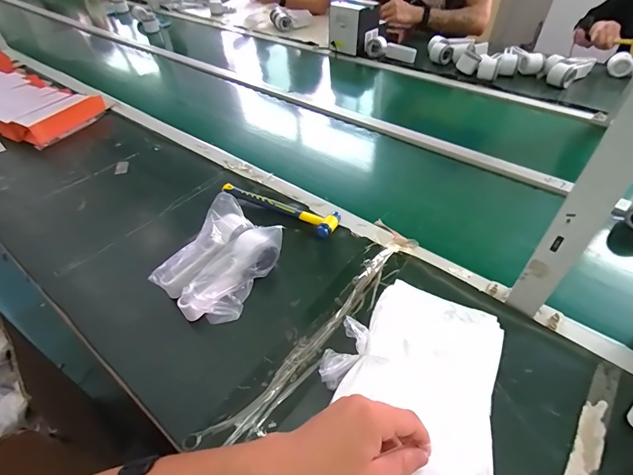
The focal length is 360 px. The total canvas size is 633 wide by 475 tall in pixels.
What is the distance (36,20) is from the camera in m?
1.843

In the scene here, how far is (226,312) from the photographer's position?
0.517 meters

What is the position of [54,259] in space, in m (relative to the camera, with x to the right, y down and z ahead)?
(-0.453, 0.038, 0.615)

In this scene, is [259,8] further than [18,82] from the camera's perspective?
Yes

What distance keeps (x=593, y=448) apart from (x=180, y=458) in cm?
43.1

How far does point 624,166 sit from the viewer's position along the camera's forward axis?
12.89 inches

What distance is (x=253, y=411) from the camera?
424mm

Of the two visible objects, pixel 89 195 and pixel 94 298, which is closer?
pixel 94 298

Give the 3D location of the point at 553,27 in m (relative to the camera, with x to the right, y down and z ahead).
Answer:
(1.300, -1.152, 1.950)

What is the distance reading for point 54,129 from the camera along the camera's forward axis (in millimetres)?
890

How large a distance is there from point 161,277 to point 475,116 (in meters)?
1.663

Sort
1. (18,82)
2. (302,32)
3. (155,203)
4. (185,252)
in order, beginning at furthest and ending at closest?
(302,32)
(18,82)
(155,203)
(185,252)

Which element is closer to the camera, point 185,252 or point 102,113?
point 185,252

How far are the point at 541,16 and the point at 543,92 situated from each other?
61.57 inches

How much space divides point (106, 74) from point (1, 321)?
1062mm

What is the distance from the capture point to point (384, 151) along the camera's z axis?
3.826ft

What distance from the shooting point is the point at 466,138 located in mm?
1834

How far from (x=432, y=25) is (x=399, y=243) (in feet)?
3.596

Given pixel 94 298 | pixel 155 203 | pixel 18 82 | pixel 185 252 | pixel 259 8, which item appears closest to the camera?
pixel 185 252

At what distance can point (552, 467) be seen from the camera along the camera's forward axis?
380mm

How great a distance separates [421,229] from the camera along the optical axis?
3.686 feet

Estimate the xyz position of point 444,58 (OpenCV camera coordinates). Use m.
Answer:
(0.418, -0.585, 1.157)

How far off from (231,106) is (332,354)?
4.934ft
